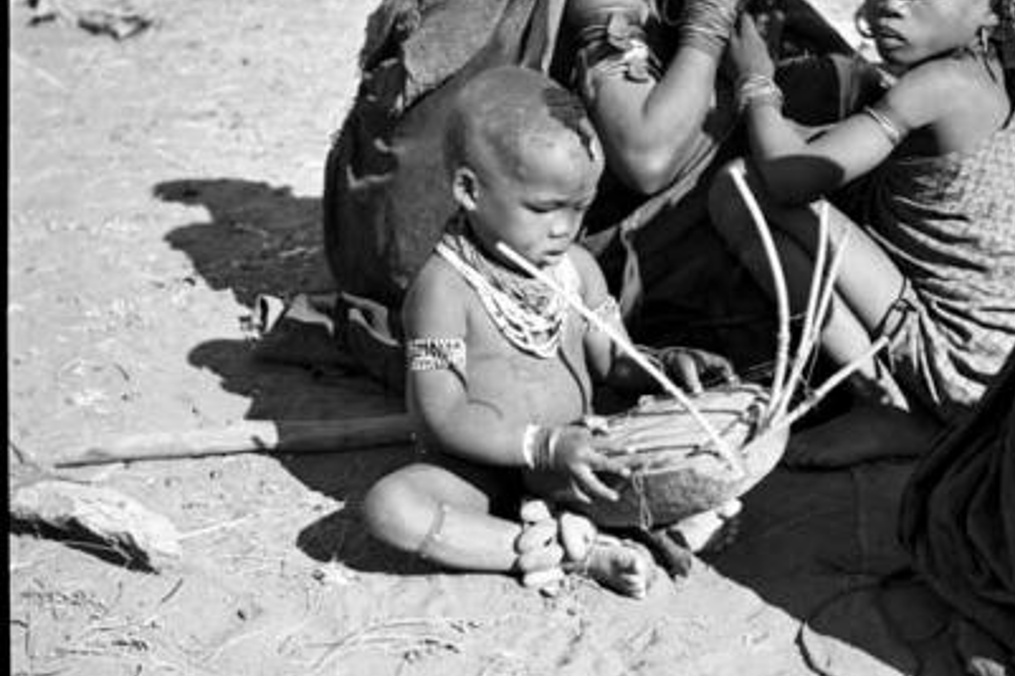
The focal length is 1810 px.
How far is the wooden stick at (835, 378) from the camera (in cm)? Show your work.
Edges: (768, 427), (887, 345)
Real size ~ 27.0 cm
Size in the image = sqrt((887 - 768)**2 + (427 - 345)**2) = 145 px
Depth = focal length * real size / size in the image = 1810 * 27.0 / 145 = 337.0 cm
